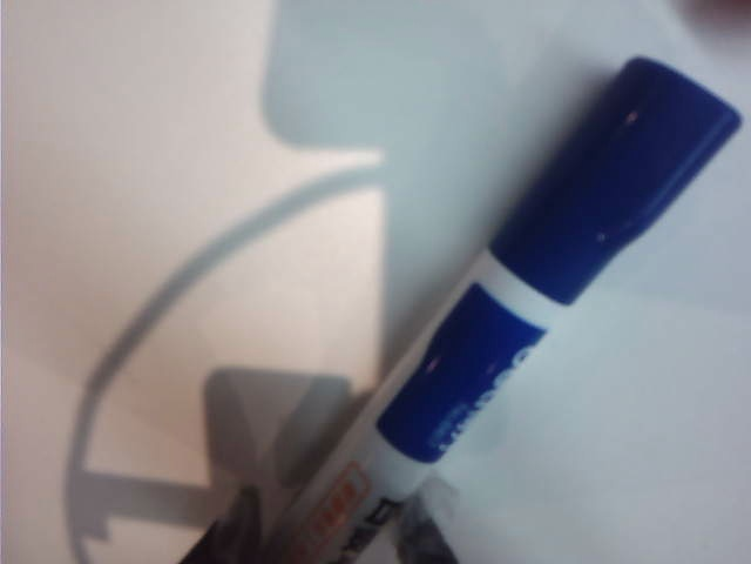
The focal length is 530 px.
Input: How far apart are the jaw tips and the blue marker?
Output: 7.6 centimetres.
